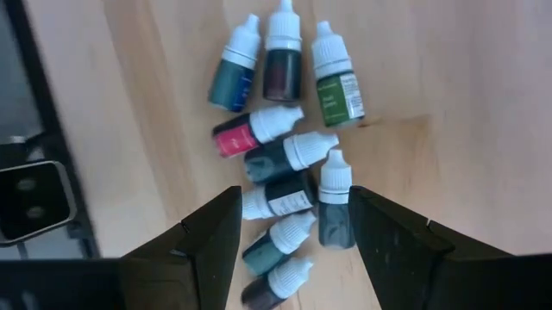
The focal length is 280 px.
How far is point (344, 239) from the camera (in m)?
0.136
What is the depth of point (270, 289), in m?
0.152
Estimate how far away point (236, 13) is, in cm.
14.8
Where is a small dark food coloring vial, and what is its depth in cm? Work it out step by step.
Location: (282, 63)
Endpoints: (266, 49), (300, 51)
Apparent size = sqrt((300 - 266)**2 + (51 - 49)**2) = 34 px
Actual size ~ 1.6 cm
Distance from the camera = focal length * actual size / apparent size = 280 * 1.6 / 34 = 13.2 cm
